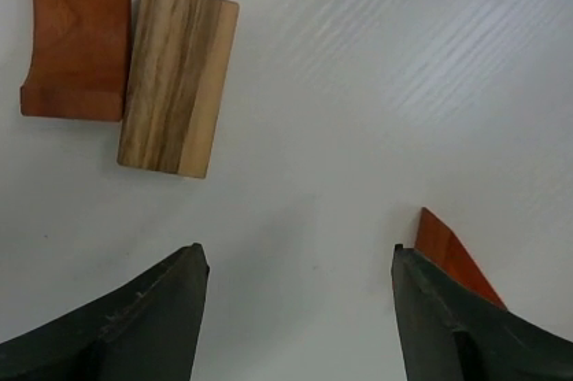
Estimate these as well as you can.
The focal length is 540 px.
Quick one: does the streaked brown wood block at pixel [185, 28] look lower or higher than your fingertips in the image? higher
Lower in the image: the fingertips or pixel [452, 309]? pixel [452, 309]
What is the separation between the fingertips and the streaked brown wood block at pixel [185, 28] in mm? about 80 mm
